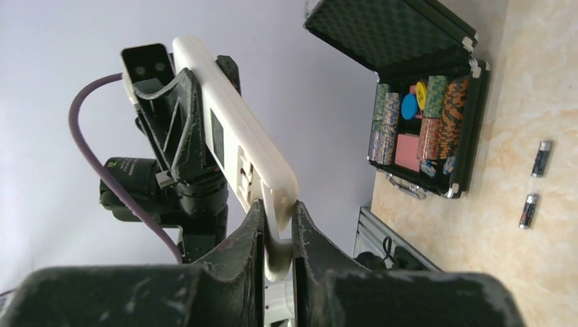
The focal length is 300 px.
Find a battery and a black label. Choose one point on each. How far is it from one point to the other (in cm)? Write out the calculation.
Battery: at (528, 212), depth ≈ 35.0 cm
Black label: at (215, 124), depth ≈ 16.2 cm
Gap across the image ≈ 33.8 cm
Depth gap = 35.0 - 16.2 = 18.8 cm
Total distance = √(gap across the image² + depth gap²) = √(33.8² + 18.8²) = 38.7 cm
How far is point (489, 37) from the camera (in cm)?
42.9
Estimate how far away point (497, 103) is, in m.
0.41
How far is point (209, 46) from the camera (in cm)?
68.5
